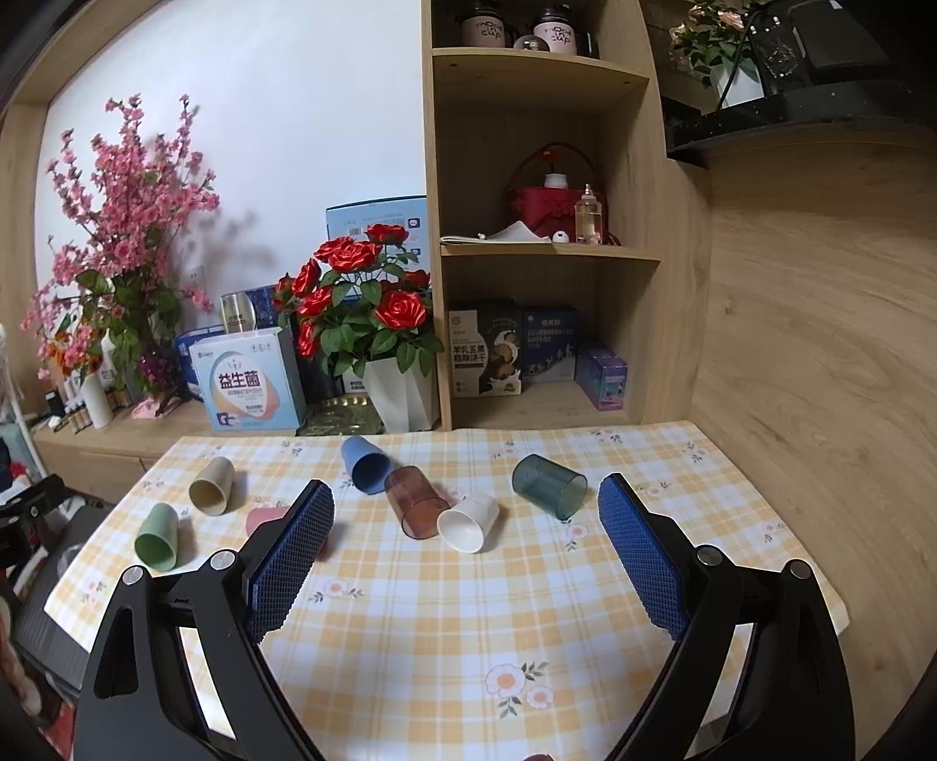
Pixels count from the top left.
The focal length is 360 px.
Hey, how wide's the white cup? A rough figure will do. approximately 6 cm
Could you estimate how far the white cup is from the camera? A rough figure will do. approximately 42 cm
